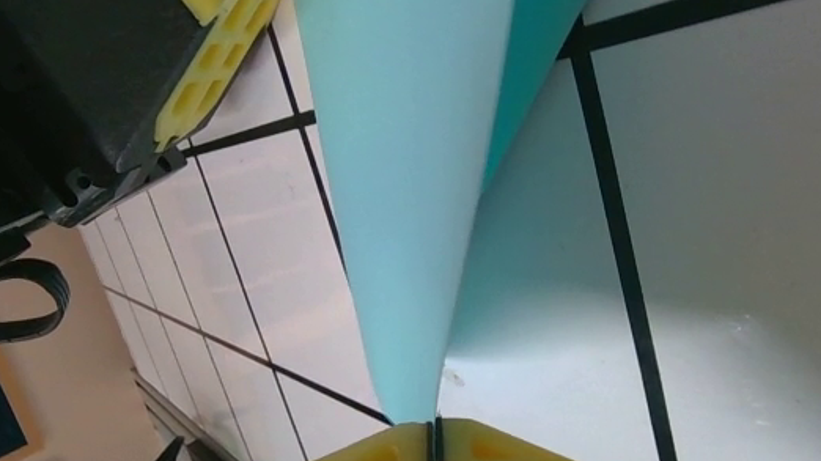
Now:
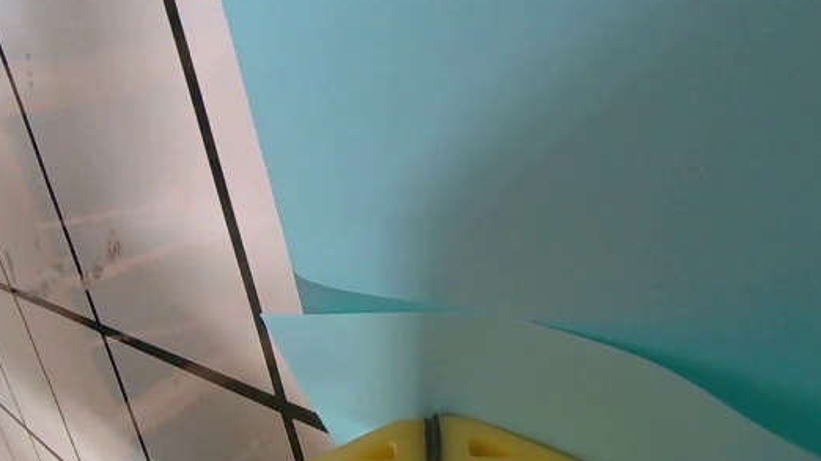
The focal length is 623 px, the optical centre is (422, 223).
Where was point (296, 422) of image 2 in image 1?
[307, 129]
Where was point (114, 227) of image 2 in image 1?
hidden
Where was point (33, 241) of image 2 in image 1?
hidden
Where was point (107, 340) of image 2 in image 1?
[199, 159]
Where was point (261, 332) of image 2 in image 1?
[279, 62]
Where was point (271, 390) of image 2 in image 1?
[291, 113]
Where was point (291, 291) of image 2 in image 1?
[290, 10]
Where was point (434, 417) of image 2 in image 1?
on the gripper
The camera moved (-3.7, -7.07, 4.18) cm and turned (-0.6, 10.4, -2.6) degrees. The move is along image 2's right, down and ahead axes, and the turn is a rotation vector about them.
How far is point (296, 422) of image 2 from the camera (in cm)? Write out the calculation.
Match in image 1: (307, 129)
Lens distortion: small
Without the rotation = (307, 129) rotated by (0.6, -10.4, 2.6) degrees = (189, 109)
Disparity in y = 109 - 422 = -313 px
Pixels from centre = 109 - 223 = -114 px
Depth = (focal length · move down - pixels from centre · move ahead) / disparity = (623 · (-7.07) - (-114) · 4.18) / (-313) = (-4404.61 - (-476.52)) / (-313) = -3928.09 / (-313) = 12.5 cm
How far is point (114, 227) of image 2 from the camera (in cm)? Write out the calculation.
Match in image 1: hidden, so can't triangulate
Depth by eye ≈ 15.6 cm
